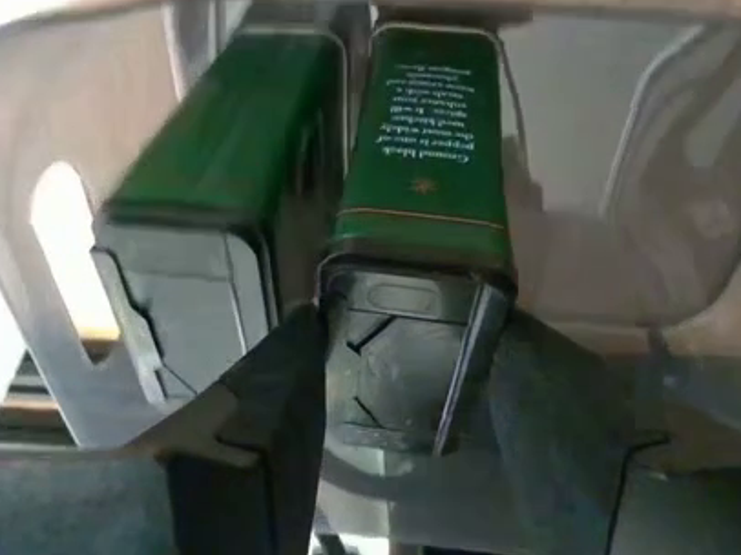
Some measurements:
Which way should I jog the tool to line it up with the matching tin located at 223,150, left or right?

Left.

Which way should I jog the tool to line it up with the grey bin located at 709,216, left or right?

Right.

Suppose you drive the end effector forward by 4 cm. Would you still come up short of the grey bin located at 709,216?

Yes.

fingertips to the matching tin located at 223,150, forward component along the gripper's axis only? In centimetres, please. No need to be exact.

1 cm.

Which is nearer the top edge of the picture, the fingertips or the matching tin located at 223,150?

The matching tin located at 223,150.

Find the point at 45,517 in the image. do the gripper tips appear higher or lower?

Higher.

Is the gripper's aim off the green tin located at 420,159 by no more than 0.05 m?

Yes.

